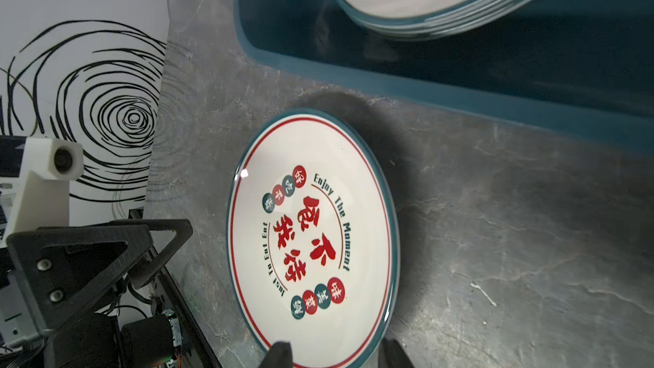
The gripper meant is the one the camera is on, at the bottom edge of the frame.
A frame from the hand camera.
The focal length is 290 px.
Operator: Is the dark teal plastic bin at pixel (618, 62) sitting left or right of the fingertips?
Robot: right
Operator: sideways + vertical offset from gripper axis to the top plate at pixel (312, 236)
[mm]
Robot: left: 14 mm, then down: 52 mm
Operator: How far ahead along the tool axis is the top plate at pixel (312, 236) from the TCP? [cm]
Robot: about 14 cm
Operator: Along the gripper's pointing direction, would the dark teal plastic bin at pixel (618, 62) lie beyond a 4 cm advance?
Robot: yep
